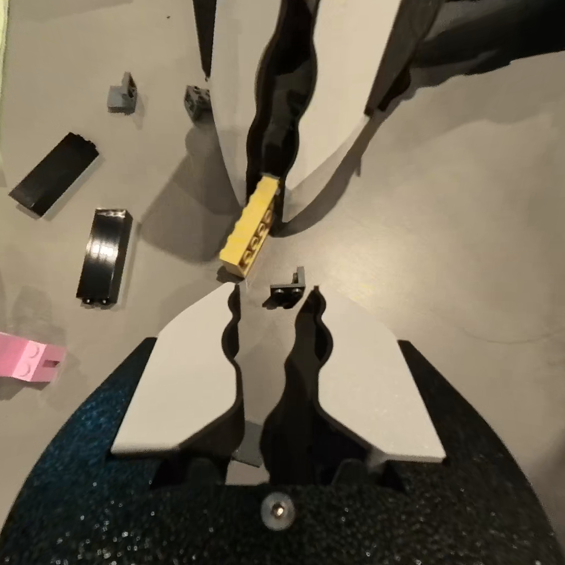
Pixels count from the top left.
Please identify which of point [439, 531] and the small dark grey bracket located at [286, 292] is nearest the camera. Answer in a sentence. In the depth comparison of point [439, 531] and the small dark grey bracket located at [286, 292], the closer one is point [439, 531].
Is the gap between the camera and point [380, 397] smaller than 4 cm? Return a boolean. false
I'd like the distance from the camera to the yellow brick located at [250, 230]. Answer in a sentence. The yellow brick located at [250, 230] has a depth from the camera of 14.0 cm.
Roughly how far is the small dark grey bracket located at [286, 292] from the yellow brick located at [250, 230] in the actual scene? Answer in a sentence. Taking depth into account, the small dark grey bracket located at [286, 292] and the yellow brick located at [250, 230] are 3.4 cm apart.
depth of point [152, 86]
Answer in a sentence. The depth at point [152, 86] is 19.3 cm.
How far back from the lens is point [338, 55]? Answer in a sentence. Looking through the camera, point [338, 55] is about 11.6 cm away.
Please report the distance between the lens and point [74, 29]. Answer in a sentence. The depth at point [74, 29] is 20.8 cm.
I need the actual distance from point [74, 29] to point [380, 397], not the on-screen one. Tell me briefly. Straight-line distance, point [74, 29] to point [380, 397]: 29.0 cm.
